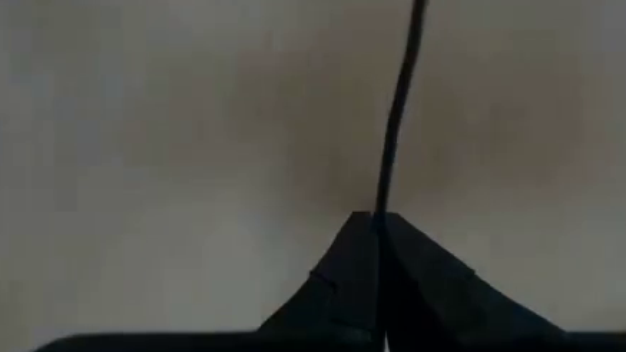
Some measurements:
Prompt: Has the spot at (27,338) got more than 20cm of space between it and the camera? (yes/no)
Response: No

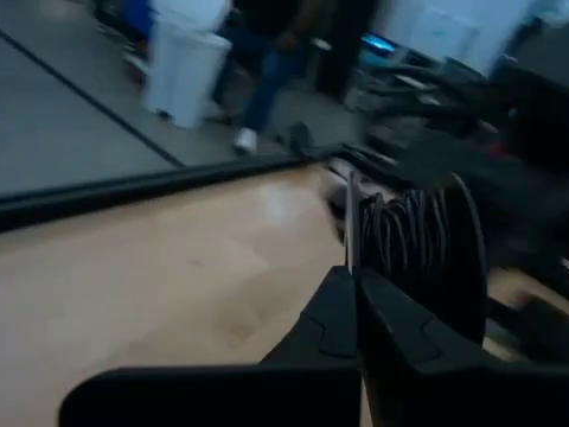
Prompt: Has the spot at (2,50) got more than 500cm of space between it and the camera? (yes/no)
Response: No

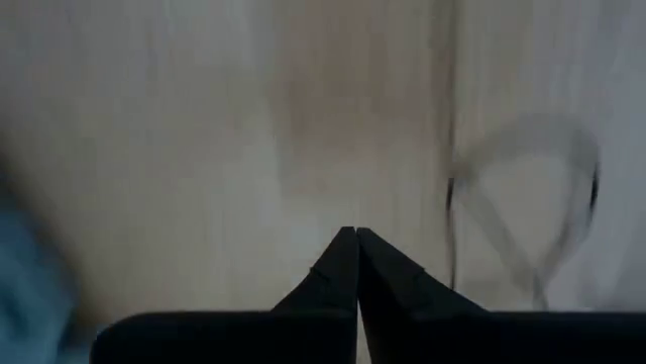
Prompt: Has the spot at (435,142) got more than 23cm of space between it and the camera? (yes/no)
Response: No

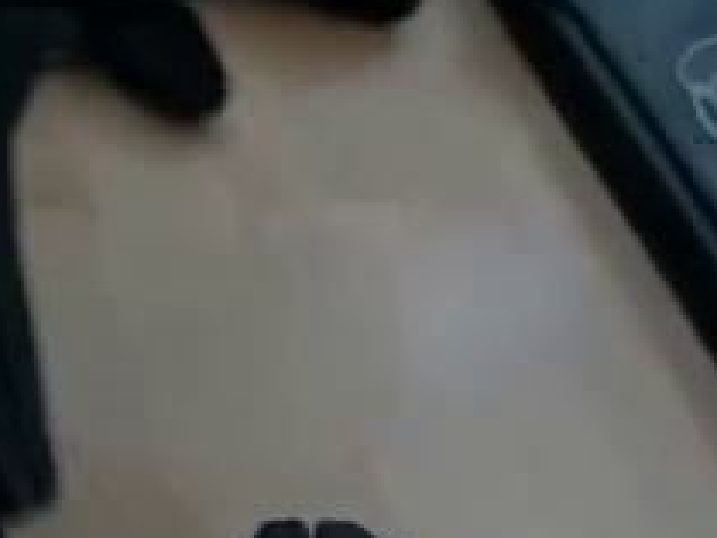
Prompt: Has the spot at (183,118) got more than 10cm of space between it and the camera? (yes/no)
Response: Yes

